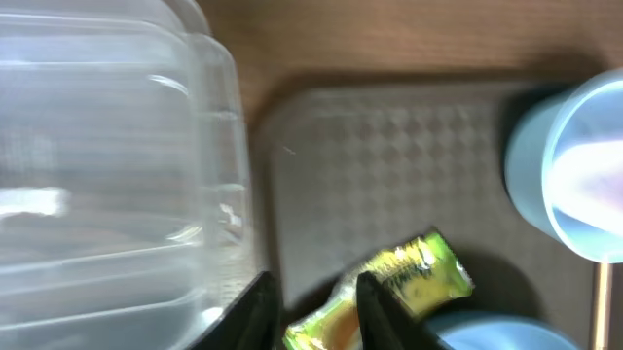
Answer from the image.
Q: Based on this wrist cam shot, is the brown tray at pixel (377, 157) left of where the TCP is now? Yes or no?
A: No
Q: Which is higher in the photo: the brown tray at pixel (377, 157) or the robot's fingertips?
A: The brown tray at pixel (377, 157) is higher in the photo.
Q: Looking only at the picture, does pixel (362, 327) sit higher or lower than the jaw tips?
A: In the picture, pixel (362, 327) appears lower than the jaw tips.
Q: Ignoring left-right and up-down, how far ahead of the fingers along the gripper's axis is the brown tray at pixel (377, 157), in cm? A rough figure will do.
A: Looks like 14cm.
